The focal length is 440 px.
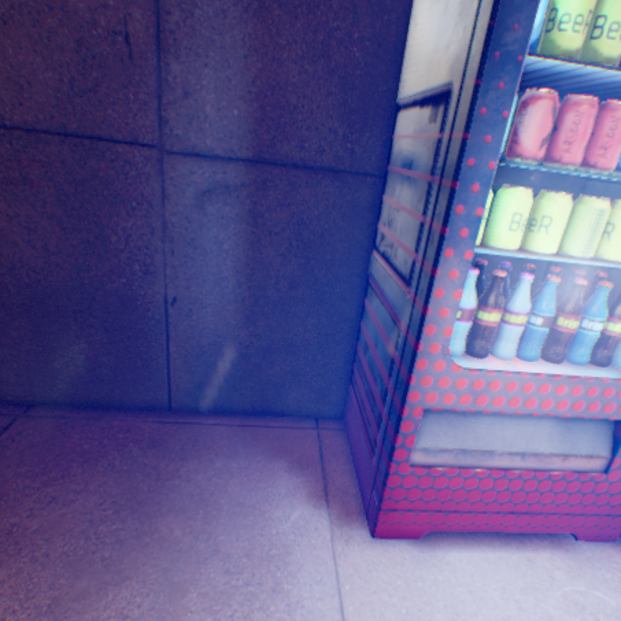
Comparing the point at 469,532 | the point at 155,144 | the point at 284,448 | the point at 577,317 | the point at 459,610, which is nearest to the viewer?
the point at 459,610

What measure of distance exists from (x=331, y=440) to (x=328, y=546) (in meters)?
0.68

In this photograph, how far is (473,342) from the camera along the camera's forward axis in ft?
5.33

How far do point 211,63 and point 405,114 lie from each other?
795 mm

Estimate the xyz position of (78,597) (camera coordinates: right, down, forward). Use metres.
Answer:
(-0.75, 0.93, 1.36)

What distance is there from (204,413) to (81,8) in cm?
182

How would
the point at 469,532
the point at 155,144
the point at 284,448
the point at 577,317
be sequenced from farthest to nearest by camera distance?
the point at 284,448, the point at 155,144, the point at 469,532, the point at 577,317

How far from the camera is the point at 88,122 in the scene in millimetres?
1902

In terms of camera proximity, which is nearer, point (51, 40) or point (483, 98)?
point (483, 98)

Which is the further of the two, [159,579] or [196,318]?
[196,318]

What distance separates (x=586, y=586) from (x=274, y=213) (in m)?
2.00

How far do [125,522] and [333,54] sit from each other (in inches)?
80.2

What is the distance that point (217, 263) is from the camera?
84.0 inches

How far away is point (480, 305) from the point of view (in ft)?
5.18

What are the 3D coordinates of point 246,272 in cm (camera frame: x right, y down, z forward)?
(-31, -17, 216)

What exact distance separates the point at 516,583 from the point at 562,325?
99cm

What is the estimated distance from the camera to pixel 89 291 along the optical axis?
2137mm

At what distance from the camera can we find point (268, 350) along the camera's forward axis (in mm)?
2305

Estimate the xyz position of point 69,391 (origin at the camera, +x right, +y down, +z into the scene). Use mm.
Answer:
(-1267, 436, 2310)

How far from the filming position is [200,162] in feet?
6.49

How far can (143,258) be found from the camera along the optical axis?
2.10 m

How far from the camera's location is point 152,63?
6.06ft

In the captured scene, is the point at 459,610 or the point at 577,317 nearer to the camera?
the point at 459,610
